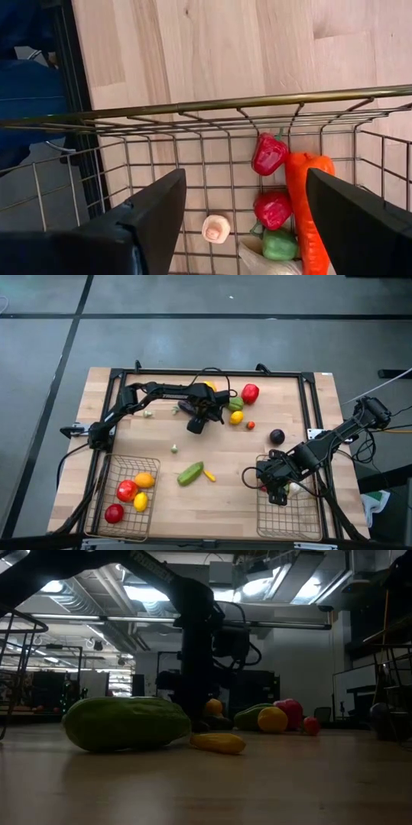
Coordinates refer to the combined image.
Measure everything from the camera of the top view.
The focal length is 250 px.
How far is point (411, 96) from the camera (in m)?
0.213
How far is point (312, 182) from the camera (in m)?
0.103
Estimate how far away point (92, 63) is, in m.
0.271
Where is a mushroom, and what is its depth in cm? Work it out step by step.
Pixel: (214, 228)
Edge pixels: (210, 242), (221, 215)
Size in the image = sqrt((221 - 210)**2 + (242 - 215)**2) = 29 px
True size ~ 2.8 cm
Distance from the camera = focal length * true size / size in the image = 250 * 2.8 / 29 = 24.1 cm
